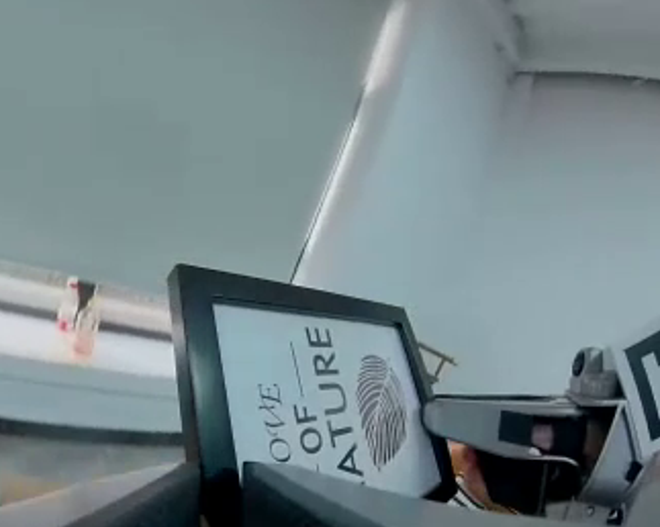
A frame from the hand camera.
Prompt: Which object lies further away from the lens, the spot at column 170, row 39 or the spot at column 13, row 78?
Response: the spot at column 170, row 39

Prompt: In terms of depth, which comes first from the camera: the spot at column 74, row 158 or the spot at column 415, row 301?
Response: the spot at column 74, row 158

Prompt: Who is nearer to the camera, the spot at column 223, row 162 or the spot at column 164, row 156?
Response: the spot at column 164, row 156

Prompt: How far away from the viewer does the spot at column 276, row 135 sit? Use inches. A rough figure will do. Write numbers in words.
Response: fifty-six inches

